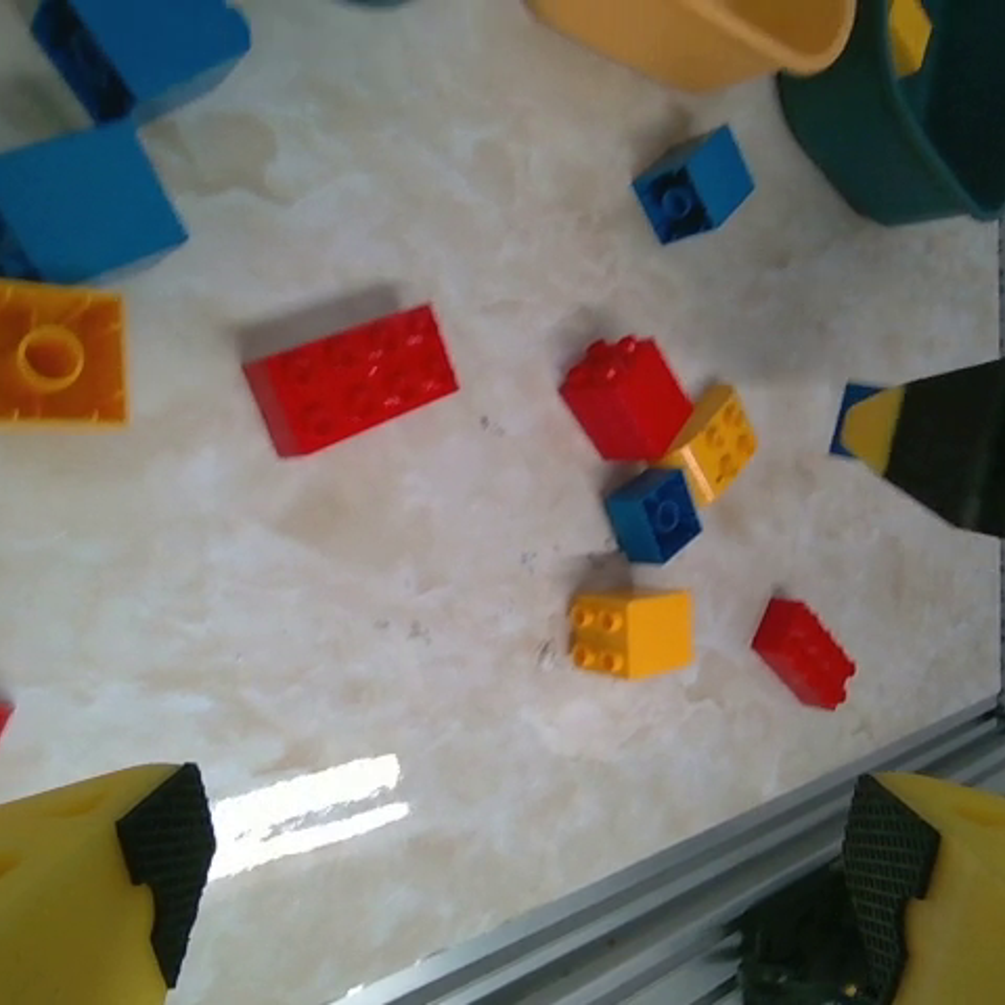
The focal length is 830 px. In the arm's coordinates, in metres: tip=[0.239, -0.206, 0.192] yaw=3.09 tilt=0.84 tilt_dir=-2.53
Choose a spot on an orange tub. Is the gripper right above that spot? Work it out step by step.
Orange tub: at (691, 42)
Going straight down, the gripper lands at: (100, 637)
Gap right in the image: about 0.194 m
Gap up in the image: about 0.221 m
Image right, in the arm's axes = (cos(yaw), sin(yaw)) = (cos(3.09), sin(3.09)) = (-0.999, 0.052)
Image up, in the arm's axes = (-sin(yaw), cos(yaw)) = (-0.052, -0.999)
Move = gap right * image right + gap up * image up = 0.194 * (-0.999, 0.052) + 0.221 * (-0.052, -0.999) = (-0.205, -0.211) m
New position = tip + move = (0.239, -0.206) + (-0.205, -0.211) = (0.034, -0.417) m
Length of the move = sqrt((-0.205)^2 + (-0.211)^2) = 0.294 m
Lined up (within 0.02 m)? 0.294 >= 0.02, so no
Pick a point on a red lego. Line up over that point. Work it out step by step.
Red lego: at (329, 388)
Going straight down, the gripper lands at: (100, 637)
Gap right in the image: about 0.059 m
Gap up in the image: about 0.074 m
Image right, in the arm's axes = (cos(yaw), sin(yaw)) = (cos(3.09), sin(3.09)) = (-0.999, 0.052)
Image up, in the arm's axes = (-sin(yaw), cos(yaw)) = (-0.052, -0.999)
Move = gap right * image right + gap up * image up = 0.059 * (-0.999, 0.052) + 0.074 * (-0.052, -0.999) = (-0.063, -0.071) m
New position = tip + move = (0.239, -0.206) + (-0.063, -0.071) = (0.176, -0.277) m
Length of the move = sqrt((-0.063)^2 + (-0.071)^2) = 0.095 m
Lined up already (within 0.02 m)? 0.095 >= 0.02, so no
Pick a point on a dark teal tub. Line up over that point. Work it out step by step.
Dark teal tub: at (916, 147)
Going straight down, the gripper lands at: (100, 637)
Gap right in the image: about 0.341 m
Gap up in the image: about 0.219 m
Image right, in the arm's axes = (cos(yaw), sin(yaw)) = (cos(3.09), sin(3.09)) = (-0.999, 0.052)
Image up, in the arm's axes = (-sin(yaw), cos(yaw)) = (-0.052, -0.999)
Move = gap right * image right + gap up * image up = 0.341 * (-0.999, 0.052) + 0.219 * (-0.052, -0.999) = (-0.352, -0.201) m
New position = tip + move = (0.239, -0.206) + (-0.352, -0.201) = (-0.113, -0.407) m
Length of the move = sqrt((-0.352)^2 + (-0.201)^2) = 0.405 m
Lined up already (within 0.02 m)? 0.405 >= 0.02, so no
